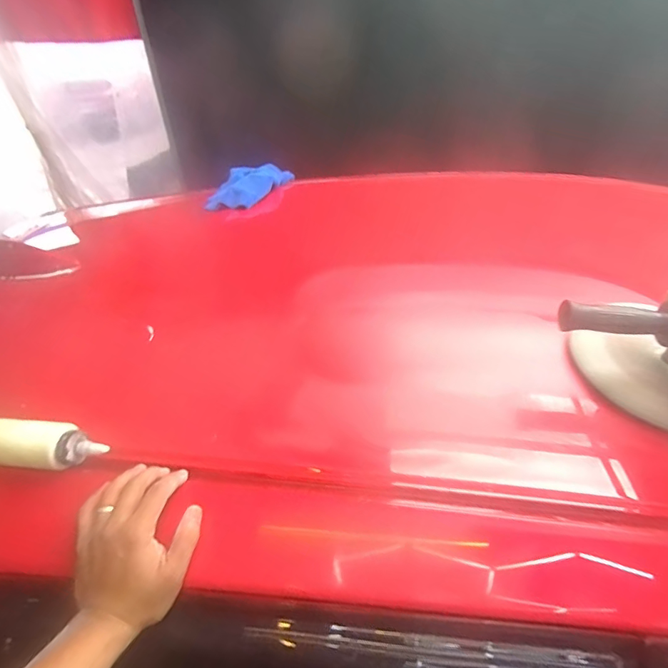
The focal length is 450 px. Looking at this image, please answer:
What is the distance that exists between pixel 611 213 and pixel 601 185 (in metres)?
0.087

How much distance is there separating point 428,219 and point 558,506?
3.169 ft

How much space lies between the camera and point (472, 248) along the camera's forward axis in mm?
1319

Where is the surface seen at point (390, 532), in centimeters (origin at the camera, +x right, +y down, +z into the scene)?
(6.2, 21.7, 49.4)

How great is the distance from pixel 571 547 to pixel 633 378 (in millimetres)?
222

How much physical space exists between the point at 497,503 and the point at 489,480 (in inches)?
0.96

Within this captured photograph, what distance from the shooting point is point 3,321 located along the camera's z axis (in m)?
0.847

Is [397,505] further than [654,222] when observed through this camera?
No

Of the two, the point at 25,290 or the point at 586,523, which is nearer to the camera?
the point at 586,523

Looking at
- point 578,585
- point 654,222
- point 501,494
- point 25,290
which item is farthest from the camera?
point 654,222

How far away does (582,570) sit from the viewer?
1.445 ft

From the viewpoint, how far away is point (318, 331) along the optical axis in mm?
704

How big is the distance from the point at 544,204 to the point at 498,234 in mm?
140

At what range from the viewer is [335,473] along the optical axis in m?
0.520

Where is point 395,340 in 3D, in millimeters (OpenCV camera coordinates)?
(102, 11, 744)

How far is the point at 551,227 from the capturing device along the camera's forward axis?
1245 millimetres

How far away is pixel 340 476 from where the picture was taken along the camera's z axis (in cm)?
51.8

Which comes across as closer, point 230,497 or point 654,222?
point 230,497

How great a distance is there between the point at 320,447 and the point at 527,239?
1.002 meters

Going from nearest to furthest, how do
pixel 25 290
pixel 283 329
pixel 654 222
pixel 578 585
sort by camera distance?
pixel 578 585
pixel 283 329
pixel 25 290
pixel 654 222

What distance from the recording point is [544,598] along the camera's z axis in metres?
0.440

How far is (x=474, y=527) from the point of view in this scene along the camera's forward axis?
1.599 ft

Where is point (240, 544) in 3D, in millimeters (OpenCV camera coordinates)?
(-99, 224, 481)
